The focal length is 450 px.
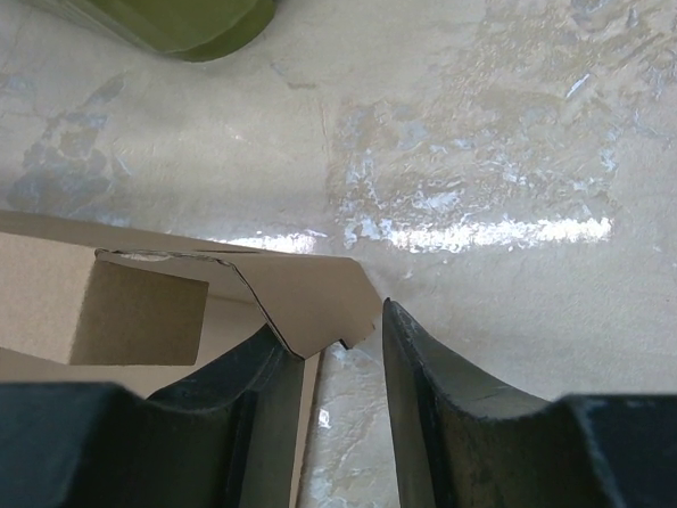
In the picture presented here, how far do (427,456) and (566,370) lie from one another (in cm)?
17.1

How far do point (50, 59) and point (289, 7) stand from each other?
0.17 m

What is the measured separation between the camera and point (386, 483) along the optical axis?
0.22m

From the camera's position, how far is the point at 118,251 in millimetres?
122

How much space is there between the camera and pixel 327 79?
0.25 meters

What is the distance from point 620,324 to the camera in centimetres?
20.2

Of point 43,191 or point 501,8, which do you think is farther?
point 43,191

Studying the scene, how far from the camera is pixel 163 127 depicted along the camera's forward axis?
275mm

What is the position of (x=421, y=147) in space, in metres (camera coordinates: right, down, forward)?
(0.043, -0.055, 0.233)

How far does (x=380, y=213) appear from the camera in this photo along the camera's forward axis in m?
0.23

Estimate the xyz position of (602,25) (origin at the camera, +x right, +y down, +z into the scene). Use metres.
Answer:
(0.130, -0.112, 0.216)

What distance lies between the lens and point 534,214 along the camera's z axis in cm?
21.6

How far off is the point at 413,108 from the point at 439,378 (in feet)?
0.61

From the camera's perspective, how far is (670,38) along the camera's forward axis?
8.16 inches

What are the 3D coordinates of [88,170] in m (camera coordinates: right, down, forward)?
(-0.160, -0.053, 0.287)

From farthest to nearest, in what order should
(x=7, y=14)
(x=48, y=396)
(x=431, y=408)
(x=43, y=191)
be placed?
1. (x=7, y=14)
2. (x=43, y=191)
3. (x=431, y=408)
4. (x=48, y=396)

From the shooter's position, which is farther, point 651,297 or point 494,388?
point 651,297

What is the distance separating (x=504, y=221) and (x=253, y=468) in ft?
0.61

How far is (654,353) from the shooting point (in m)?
0.20

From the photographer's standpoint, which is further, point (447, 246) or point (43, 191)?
point (43, 191)

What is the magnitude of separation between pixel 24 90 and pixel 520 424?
1.234ft

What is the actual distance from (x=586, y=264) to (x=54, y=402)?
0.730ft

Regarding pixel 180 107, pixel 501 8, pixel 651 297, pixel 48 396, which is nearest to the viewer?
pixel 48 396
